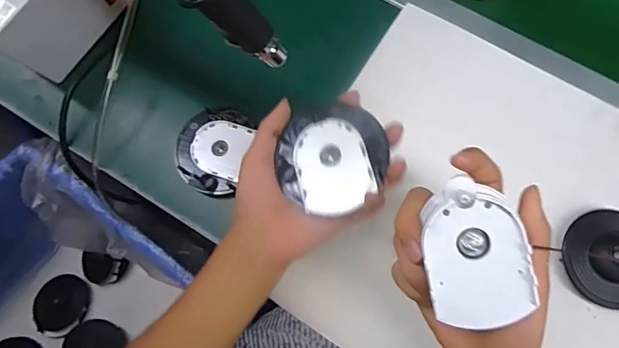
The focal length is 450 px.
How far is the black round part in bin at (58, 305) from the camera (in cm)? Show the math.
Endpoints: (61, 274), (61, 335)
Physical size ≈ 11.2 cm
Size in pixels = 335 - 274 = 61 px
Depth = focal length * physical size / size in pixels = 450 * 11.2 / 61 = 82.6 cm
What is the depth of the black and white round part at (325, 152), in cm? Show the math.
Endpoints: (274, 159), (390, 159)
Physical size ≈ 9.7 cm
Size in pixels = 390 - 274 = 116 px
Depth = focal length * physical size / size in pixels = 450 * 9.7 / 116 = 37.6 cm
